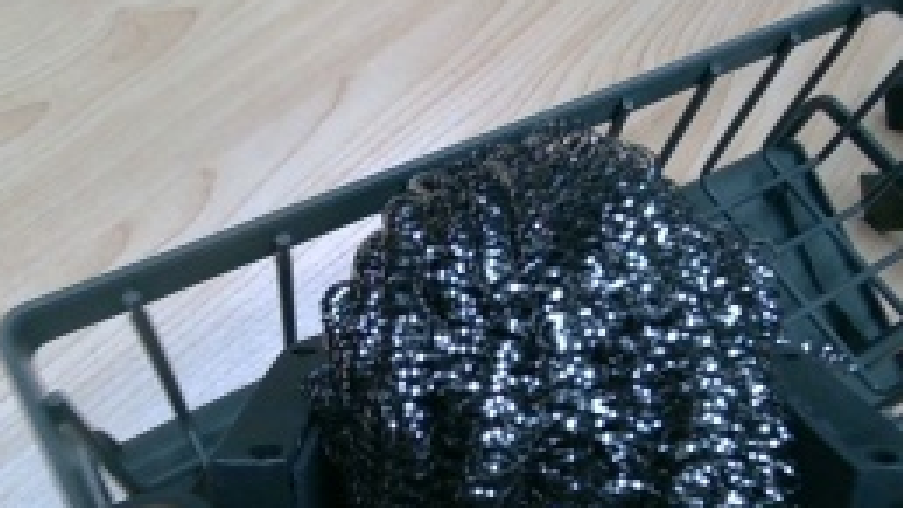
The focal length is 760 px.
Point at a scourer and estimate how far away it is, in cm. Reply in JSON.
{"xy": [551, 425], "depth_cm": 7.1}
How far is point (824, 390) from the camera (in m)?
0.085
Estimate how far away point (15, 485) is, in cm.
20.2
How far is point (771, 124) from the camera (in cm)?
31.8
